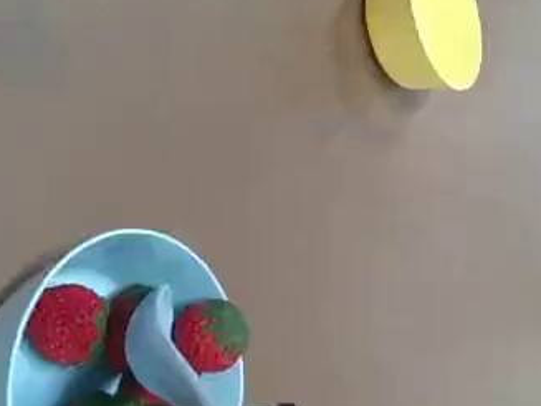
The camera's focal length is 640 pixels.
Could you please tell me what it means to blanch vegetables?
Boil briefly, then cool in ice water

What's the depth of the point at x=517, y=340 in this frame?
roughly 26.2 inches

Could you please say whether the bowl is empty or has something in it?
It has things in it

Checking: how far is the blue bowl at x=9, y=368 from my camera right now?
roughly 8.3 inches

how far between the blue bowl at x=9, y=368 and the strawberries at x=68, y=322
roughly 1.5 inches

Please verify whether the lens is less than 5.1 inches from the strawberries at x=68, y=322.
no

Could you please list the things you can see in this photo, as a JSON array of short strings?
["light blue bowl", "toy strawberries", "curved pale blue-grey piece", "yellow round object", "brown surface"]

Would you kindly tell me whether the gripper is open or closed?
Can't tell; the gripper isn't clearly visible

